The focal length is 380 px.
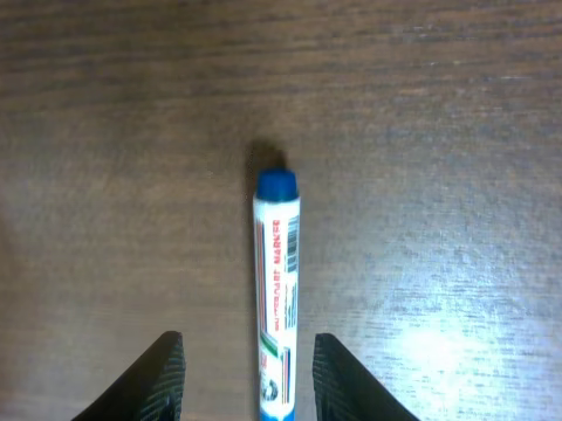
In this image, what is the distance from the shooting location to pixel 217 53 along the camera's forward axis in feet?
0.403

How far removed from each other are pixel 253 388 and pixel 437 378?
78mm

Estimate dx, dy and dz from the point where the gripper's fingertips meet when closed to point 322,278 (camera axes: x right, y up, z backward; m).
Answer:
(0.024, 0.008, -0.055)

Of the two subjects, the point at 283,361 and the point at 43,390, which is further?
the point at 43,390

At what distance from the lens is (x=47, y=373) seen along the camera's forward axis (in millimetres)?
175

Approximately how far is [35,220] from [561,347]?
0.213 m

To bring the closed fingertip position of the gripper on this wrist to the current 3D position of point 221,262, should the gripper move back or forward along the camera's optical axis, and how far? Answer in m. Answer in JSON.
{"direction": "forward", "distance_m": 0.055}

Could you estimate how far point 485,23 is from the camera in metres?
0.117

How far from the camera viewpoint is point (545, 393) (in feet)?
0.529

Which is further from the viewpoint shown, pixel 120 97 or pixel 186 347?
pixel 186 347

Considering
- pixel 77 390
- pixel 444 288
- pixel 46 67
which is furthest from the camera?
pixel 77 390

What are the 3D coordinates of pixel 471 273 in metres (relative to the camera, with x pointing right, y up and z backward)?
(0.069, -0.023, -0.145)

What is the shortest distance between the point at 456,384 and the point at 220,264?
0.358 feet

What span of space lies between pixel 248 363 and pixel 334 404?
9.8cm

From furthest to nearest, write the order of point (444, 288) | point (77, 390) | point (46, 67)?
point (77, 390) → point (444, 288) → point (46, 67)

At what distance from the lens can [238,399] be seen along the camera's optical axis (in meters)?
0.172

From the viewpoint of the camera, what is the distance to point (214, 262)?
5.88 inches

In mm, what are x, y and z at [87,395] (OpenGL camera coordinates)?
(-95, -91, -178)

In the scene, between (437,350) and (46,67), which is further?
(437,350)

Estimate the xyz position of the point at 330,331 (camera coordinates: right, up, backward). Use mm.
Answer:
(20, -49, -157)

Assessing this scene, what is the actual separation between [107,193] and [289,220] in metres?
0.072

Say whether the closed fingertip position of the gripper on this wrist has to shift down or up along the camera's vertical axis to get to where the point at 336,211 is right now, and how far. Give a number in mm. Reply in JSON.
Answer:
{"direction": "up", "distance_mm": 34}

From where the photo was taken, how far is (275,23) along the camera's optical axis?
0.392ft

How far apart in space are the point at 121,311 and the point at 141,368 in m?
0.101

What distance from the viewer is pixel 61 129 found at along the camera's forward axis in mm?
134

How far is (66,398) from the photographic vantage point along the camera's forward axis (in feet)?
0.590

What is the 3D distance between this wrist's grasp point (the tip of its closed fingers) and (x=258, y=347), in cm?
6.0
